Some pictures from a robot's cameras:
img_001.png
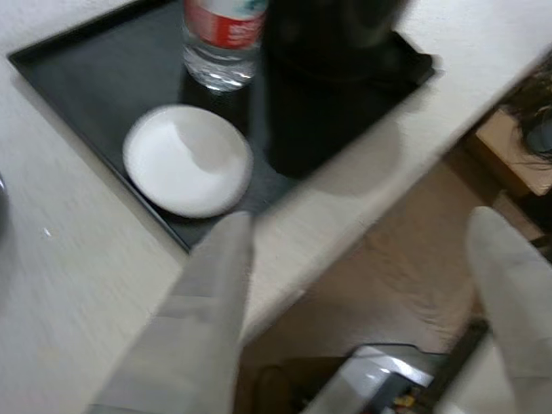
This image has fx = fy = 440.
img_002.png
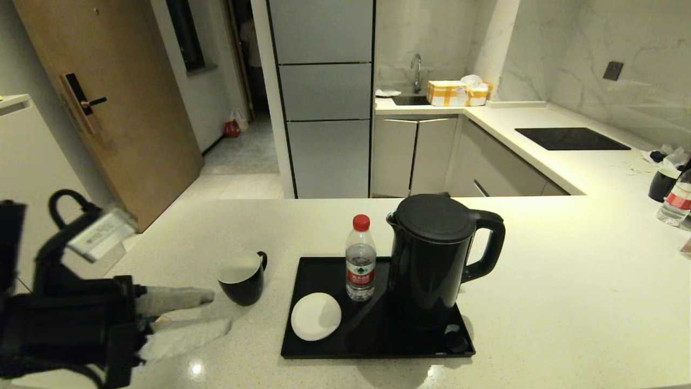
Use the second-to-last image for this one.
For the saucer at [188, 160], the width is 4.5 inches.
